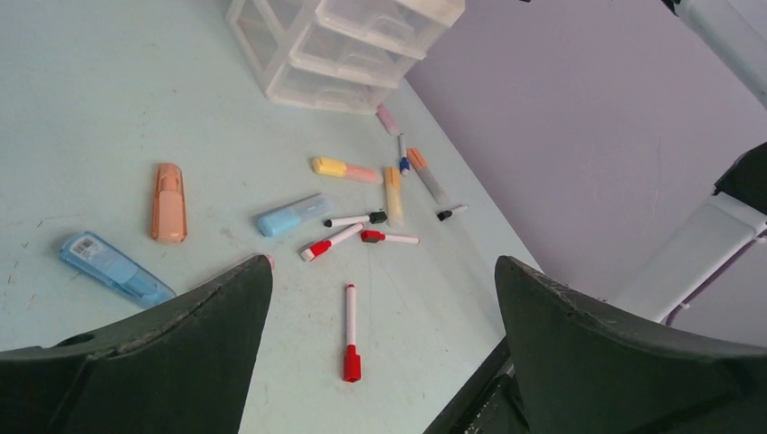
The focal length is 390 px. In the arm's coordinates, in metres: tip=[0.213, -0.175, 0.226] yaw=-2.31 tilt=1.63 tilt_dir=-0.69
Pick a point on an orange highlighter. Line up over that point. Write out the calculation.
Orange highlighter: at (168, 212)
Where the gripper would land: (193, 414)
Gap right in the picture ~ -0.076 m
Gap up in the picture ~ 0.146 m
Picture right, in the arm's axes = (cos(yaw), sin(yaw)) = (cos(-2.31), sin(-2.31)) = (-0.674, -0.739)
Picture up, in the arm's axes = (-sin(yaw), cos(yaw)) = (0.739, -0.674)
Move = gap right * picture right + gap up * picture up = -0.076 * (-0.674, -0.739) + 0.146 * (0.739, -0.674) = (0.159, -0.042) m
New position = tip + move = (0.213, -0.175) + (0.159, -0.042) = (0.372, -0.217) m
Length of the move = sqrt(0.159**2 + (-0.042)**2) = 0.164 m
Lined up already (within 0.02 m)? 0.164 >= 0.02, so no
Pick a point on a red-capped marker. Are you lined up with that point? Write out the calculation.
Red-capped marker: at (353, 362)
Where the gripper would land: (193, 414)
Gap right in the picture ~ 0.126 m
Gap up in the picture ~ 0.069 m
Picture right, in the arm's axes = (cos(yaw), sin(yaw)) = (cos(-2.31), sin(-2.31)) = (-0.674, -0.739)
Picture up, in the arm's axes = (-sin(yaw), cos(yaw)) = (0.739, -0.674)
Move = gap right * picture right + gap up * picture up = 0.126 * (-0.674, -0.739) + 0.069 * (0.739, -0.674) = (-0.034, -0.140) m
New position = tip + move = (0.213, -0.175) + (-0.034, -0.140) = (0.179, -0.315) m
Length of the move = sqrt((-0.034)**2 + (-0.140)**2) = 0.144 m
Lined up (within 0.02 m)? 0.144 >= 0.02, so no
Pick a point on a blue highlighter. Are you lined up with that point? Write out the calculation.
Blue highlighter: at (89, 253)
Where the gripper would land: (193, 414)
Gap right in the picture ~ -0.109 m
Gap up in the picture ~ 0.084 m
Picture right, in the arm's axes = (cos(yaw), sin(yaw)) = (cos(-2.31), sin(-2.31)) = (-0.674, -0.739)
Picture up, in the arm's axes = (-sin(yaw), cos(yaw)) = (0.739, -0.674)
Move = gap right * picture right + gap up * picture up = -0.109 * (-0.674, -0.739) + 0.084 * (0.739, -0.674) = (0.136, 0.024) m
New position = tip + move = (0.213, -0.175) + (0.136, 0.024) = (0.349, -0.151) m
Length of the move = sqrt(0.136**2 + 0.024**2) = 0.138 m
Lined up (within 0.02 m)? 0.138 >= 0.02, so no
